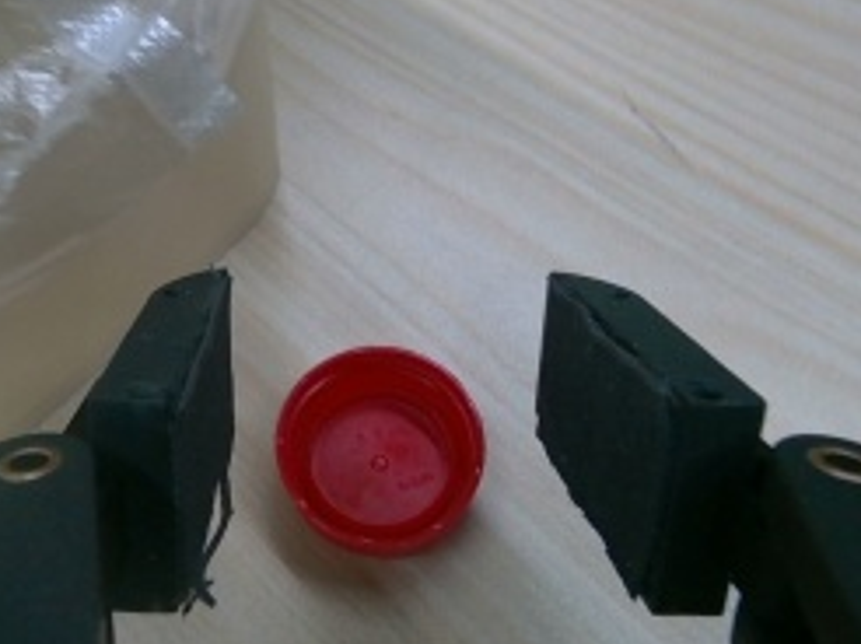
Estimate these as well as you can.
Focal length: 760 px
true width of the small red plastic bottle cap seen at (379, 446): 3.3 cm
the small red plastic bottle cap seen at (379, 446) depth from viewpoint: 12.8 cm
